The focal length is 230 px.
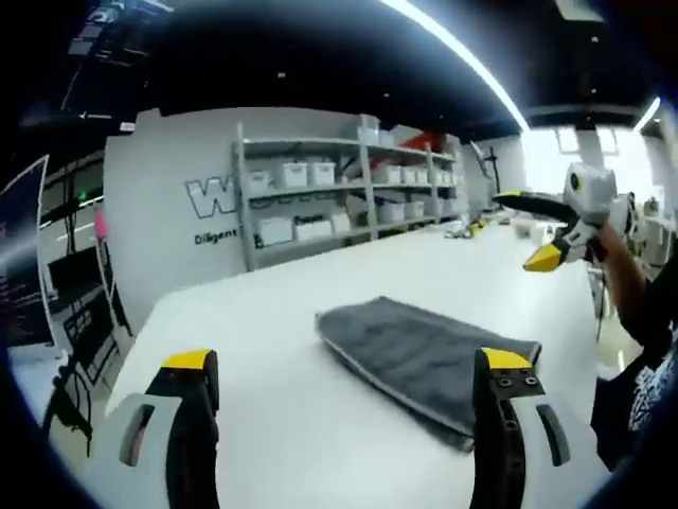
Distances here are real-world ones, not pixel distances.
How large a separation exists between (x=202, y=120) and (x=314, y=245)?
7.358ft

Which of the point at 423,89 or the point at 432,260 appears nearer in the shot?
the point at 432,260

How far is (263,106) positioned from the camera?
2465 millimetres

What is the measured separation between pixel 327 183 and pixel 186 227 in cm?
167.1

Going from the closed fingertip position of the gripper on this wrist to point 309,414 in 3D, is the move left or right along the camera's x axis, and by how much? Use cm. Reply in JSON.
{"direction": "left", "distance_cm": 3.7}

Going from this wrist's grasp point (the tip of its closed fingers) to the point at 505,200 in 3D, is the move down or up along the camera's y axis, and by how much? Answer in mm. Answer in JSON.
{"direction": "up", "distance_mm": 133}

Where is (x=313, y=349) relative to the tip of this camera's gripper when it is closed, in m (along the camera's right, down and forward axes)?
(-0.048, 0.113, 0.238)

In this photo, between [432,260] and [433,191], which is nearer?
[432,260]

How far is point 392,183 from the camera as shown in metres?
2.99

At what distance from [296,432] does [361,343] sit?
16.7cm

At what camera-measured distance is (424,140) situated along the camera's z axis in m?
4.22

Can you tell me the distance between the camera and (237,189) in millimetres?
2385

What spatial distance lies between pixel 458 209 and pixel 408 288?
4.74m

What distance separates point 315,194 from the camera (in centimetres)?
300.6

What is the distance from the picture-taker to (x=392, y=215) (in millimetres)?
3215

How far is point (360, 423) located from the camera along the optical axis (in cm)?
19.8

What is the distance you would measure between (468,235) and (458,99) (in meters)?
3.46

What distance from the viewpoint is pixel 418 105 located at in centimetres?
316.4

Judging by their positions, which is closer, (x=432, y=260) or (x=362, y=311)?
(x=362, y=311)

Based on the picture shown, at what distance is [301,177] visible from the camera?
2185 mm

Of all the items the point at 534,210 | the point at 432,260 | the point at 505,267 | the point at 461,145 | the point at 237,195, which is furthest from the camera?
the point at 461,145

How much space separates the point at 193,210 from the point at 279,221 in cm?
103.5

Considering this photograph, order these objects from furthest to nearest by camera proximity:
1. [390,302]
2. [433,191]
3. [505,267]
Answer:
[433,191]
[505,267]
[390,302]

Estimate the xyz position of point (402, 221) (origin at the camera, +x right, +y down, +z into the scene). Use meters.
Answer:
(0.870, -0.482, 3.228)

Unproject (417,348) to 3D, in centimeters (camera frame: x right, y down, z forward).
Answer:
(10.8, 13.6, 29.4)

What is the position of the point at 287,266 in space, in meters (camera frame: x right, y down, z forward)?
(-0.253, 0.058, 1.020)

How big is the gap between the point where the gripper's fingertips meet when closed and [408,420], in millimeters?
163
